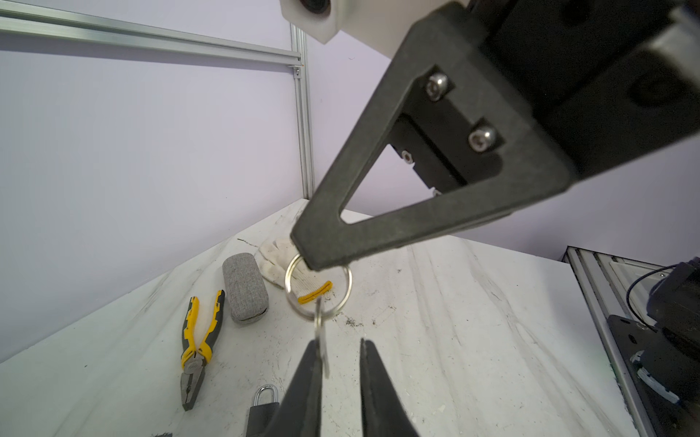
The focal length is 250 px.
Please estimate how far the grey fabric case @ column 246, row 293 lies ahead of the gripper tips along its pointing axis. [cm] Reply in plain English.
Counting only the direction the gripper points, the grey fabric case @ column 246, row 293 is ahead of the jaw tips by 23.6 centimeters.
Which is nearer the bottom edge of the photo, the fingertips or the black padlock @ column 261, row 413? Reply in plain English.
The black padlock @ column 261, row 413 is nearer the bottom of the photo than the fingertips.
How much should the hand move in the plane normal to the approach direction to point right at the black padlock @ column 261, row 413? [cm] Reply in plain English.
To line the gripper up with the black padlock @ column 261, row 413 in its own frame, it should move 8.7 centimeters left and 21.1 centimeters down.
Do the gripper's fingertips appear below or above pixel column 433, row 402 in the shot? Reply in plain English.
The gripper's fingertips appear above pixel column 433, row 402 in the shot.
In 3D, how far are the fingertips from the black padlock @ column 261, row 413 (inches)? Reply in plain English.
The distance separating the black padlock @ column 261, row 413 from the fingertips is 9.6 inches.
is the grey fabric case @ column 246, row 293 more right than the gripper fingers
nope
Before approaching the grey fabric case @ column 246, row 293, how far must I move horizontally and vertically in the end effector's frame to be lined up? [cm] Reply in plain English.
Aligning the claw with the grey fabric case @ column 246, row 293 in the tool frame takes 15.0 centimeters left and 19.0 centimeters down.
